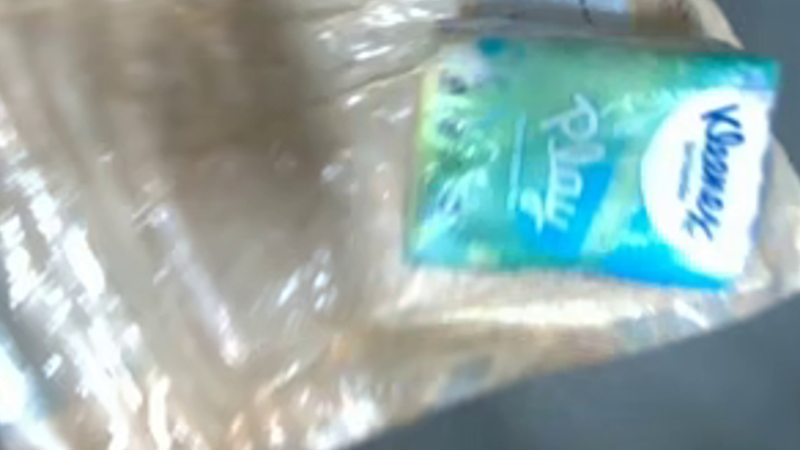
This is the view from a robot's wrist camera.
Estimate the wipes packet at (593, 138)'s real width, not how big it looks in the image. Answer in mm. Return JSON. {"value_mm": 49}
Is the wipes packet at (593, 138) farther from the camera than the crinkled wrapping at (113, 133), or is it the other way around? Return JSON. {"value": "crinkled wrapping"}
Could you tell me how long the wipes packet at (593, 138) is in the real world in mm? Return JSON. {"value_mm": 73}
